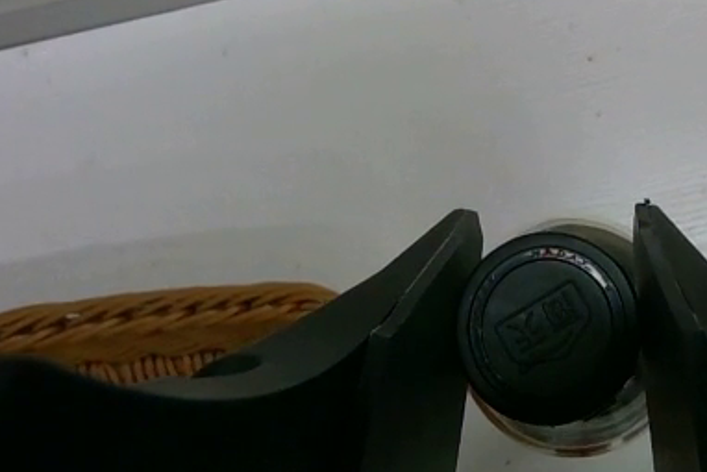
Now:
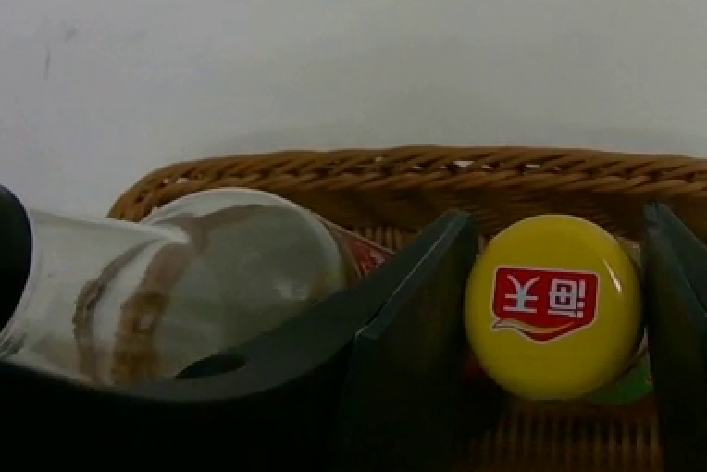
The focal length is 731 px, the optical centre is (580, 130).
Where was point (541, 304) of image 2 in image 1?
moved
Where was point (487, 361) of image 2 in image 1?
moved
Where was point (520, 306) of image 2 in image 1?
moved
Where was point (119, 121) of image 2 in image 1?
out of view
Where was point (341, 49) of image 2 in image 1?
out of view
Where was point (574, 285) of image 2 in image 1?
moved
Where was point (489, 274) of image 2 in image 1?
moved
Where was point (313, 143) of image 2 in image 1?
out of view
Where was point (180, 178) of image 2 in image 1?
out of view
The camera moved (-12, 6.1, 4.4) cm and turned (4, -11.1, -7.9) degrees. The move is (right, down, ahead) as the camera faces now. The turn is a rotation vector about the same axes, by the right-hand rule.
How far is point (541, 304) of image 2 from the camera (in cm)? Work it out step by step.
In image 1: it moved, so can't triangulate
Depth ≈ 12.4 cm
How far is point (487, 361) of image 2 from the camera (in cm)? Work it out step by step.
In image 1: it moved, so can't triangulate
Depth ≈ 12.4 cm
